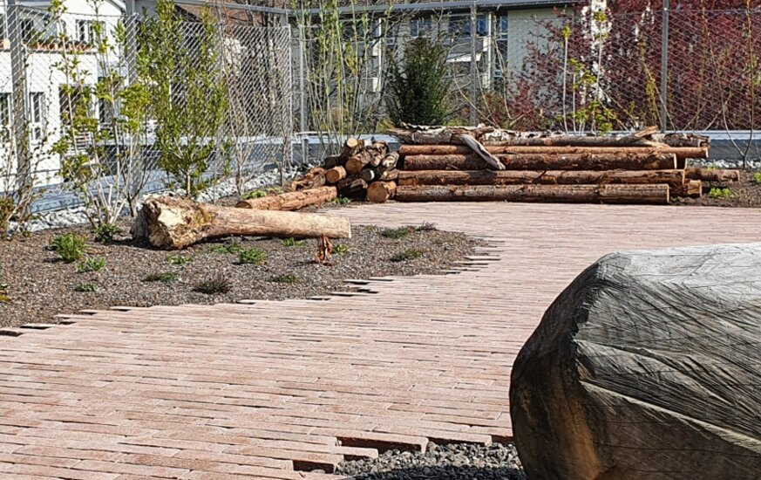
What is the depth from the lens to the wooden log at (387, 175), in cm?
1496.9
